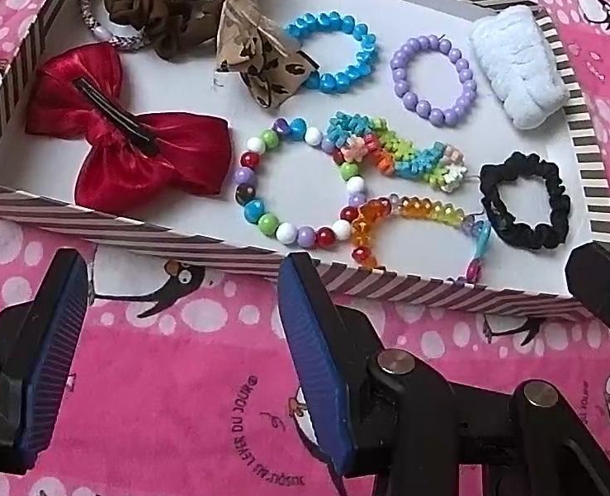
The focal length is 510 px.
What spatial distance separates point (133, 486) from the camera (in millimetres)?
183

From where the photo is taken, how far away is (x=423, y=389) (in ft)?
0.27

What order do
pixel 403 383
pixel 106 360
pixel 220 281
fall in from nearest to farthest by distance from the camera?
pixel 403 383, pixel 106 360, pixel 220 281

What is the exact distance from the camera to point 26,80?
0.21m

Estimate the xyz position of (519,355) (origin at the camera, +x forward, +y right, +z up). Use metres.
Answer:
(0.252, 0.116, -0.060)

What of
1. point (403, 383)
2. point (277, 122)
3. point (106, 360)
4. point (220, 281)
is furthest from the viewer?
point (277, 122)

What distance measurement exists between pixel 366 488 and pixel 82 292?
0.16 meters

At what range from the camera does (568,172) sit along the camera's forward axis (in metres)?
0.30

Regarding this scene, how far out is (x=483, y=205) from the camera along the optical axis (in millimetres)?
276

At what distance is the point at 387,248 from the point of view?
253 mm

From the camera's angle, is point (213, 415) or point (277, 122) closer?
point (213, 415)

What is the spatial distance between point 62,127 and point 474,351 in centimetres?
23.4

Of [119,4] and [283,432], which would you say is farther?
[119,4]

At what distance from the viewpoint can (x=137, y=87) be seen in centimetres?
24.9

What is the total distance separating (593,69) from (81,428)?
17.60 inches

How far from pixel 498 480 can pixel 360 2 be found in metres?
0.32

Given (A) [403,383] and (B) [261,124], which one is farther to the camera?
(B) [261,124]

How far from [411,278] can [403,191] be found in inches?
2.89

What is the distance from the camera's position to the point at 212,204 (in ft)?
0.77

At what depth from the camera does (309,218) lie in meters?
0.25

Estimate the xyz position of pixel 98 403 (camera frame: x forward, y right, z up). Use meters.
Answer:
(0.192, -0.080, -0.067)

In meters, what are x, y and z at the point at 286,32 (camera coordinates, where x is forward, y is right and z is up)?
(0.262, -0.007, 0.117)

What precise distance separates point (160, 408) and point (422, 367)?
0.467ft
